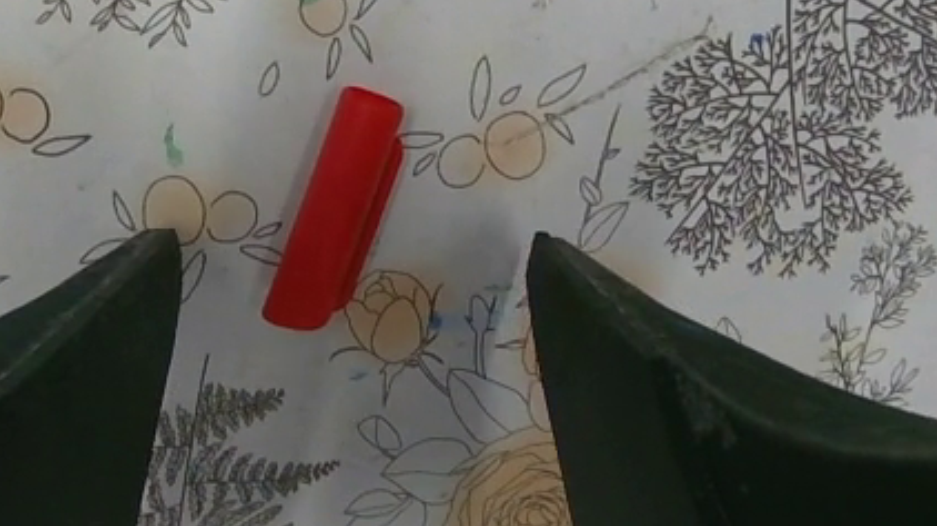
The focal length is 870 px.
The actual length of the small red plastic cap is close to 4.2 cm.
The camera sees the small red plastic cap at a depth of 14.4 cm.
